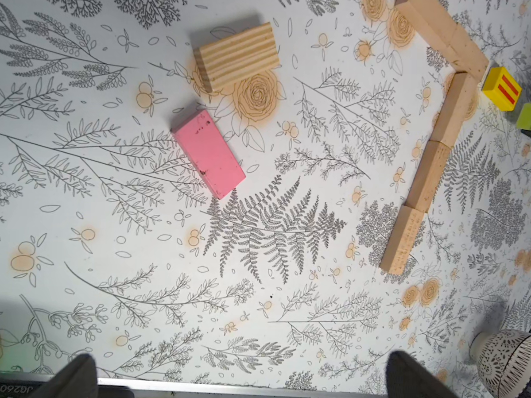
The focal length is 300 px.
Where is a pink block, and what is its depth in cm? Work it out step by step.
Pixel: (202, 141)
Edge pixels: (188, 120), (233, 187)
Size in the image = √((233 - 188)² + (187 - 120)²) = 81 px
True size ≈ 5.9 cm
Distance = focal length × true size / size in the image = 300 × 5.9 / 81 = 21.9 cm
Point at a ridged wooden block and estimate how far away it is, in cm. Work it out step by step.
Pixel: (231, 59)
Edge pixels: (199, 72), (275, 44)
Size in the image = √((275 - 199)² + (72 - 44)²) = 81 px
True size ≈ 6.2 cm
Distance = focal length × true size / size in the image = 300 × 6.2 / 81 = 23.0 cm
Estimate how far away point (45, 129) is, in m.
0.189
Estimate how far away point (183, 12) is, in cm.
20.7
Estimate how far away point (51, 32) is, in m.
0.180
